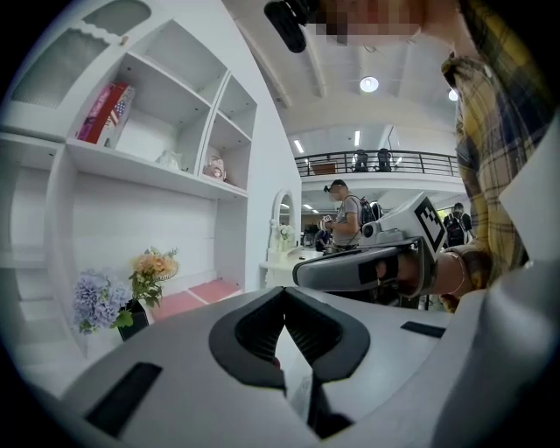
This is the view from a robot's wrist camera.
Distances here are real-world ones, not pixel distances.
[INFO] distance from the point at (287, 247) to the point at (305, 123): 15 feet
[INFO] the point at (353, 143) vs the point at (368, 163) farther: The point at (353, 143)
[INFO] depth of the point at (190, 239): 2 feet
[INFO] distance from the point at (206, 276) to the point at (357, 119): 19 feet
